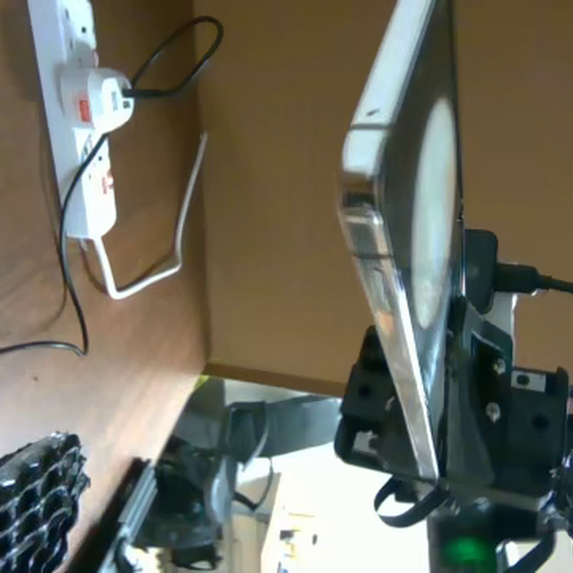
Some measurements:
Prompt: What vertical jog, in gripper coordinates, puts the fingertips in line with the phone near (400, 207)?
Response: up 4.6 cm

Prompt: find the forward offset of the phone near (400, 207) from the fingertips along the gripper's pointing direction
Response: about 1.4 cm

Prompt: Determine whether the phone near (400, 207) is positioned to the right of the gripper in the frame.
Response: yep

